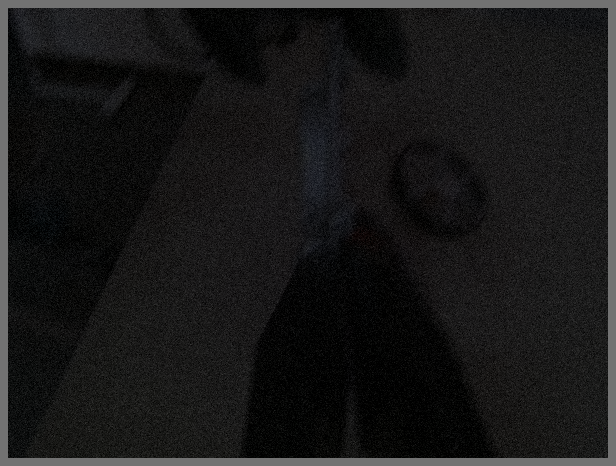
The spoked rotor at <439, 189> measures 8.3 centimeters across.
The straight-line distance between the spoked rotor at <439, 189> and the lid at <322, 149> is 21.6 centimeters.
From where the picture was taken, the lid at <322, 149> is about 10.5 centimeters away.
